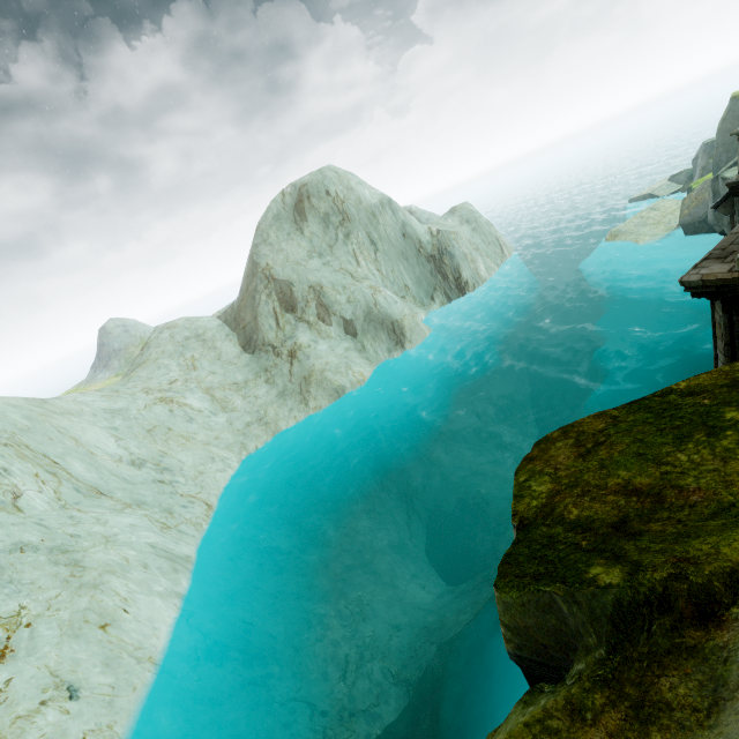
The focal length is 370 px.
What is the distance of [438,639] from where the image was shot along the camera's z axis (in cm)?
1291

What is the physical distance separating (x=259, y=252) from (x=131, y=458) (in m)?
16.9

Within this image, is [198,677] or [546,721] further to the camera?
[198,677]

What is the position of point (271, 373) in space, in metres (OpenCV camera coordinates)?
(-6.37, 0.26, 24.11)

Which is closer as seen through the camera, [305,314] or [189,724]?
[189,724]

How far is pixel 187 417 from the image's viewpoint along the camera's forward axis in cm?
2067

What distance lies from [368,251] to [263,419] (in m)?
15.5

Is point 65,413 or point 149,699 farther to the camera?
point 65,413

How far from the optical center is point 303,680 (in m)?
12.5

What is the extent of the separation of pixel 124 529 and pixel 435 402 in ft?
56.6

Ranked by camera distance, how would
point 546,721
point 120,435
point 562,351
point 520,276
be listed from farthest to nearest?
point 520,276 > point 562,351 > point 120,435 > point 546,721

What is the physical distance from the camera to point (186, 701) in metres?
10.5

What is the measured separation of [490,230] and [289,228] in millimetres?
19572

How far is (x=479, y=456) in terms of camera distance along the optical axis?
22.5m

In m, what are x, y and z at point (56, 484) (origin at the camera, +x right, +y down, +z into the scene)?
(-11.24, 4.12, 13.24)

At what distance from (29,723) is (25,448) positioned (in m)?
8.44

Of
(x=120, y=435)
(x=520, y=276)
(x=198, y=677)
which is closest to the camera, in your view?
(x=198, y=677)

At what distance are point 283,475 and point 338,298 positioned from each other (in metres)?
12.6

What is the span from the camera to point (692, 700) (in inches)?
88.4

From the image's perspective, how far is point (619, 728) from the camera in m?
2.47

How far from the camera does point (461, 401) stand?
2602 cm

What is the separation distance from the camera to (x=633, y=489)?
13.4ft

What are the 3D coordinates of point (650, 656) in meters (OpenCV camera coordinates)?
(1.99, 2.03, 2.61)
